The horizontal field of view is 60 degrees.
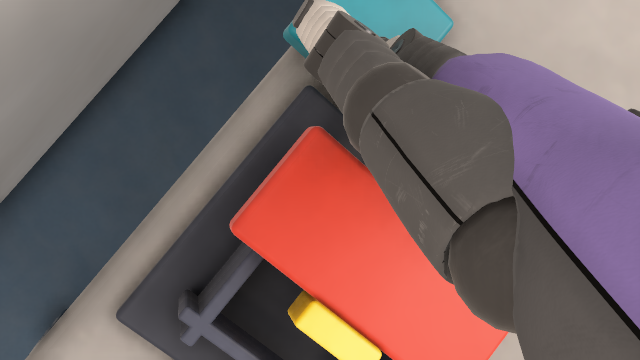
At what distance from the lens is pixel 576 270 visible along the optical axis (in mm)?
64

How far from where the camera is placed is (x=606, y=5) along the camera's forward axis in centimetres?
28.2

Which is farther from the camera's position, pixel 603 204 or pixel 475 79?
pixel 475 79

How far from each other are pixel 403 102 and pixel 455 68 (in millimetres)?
23

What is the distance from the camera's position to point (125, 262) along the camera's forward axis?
0.239 meters

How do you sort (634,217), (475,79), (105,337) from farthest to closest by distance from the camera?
(105,337), (475,79), (634,217)

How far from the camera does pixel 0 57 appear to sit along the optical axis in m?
0.440

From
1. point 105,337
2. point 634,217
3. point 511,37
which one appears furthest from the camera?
point 511,37

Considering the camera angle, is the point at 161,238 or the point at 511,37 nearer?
the point at 161,238

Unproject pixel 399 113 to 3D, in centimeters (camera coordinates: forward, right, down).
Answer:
(10.3, 1.5, -1.2)

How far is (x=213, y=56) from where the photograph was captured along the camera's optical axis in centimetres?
93.6

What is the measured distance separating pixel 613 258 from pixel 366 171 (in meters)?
0.143

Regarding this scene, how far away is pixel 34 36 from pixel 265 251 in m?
0.383

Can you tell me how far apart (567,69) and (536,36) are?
0.079 ft

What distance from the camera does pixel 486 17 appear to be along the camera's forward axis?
267mm

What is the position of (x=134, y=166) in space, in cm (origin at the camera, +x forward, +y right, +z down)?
(91.8, -30.9, -2.3)

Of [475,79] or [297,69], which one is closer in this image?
[475,79]

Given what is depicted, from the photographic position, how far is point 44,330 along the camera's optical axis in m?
0.903

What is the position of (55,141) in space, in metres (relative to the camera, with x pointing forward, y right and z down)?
(0.887, -0.426, -0.062)

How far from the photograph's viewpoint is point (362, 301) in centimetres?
20.6

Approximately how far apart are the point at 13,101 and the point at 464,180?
1.879 feet

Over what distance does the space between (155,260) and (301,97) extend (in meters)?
0.095

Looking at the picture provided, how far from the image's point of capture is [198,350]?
9.33 inches
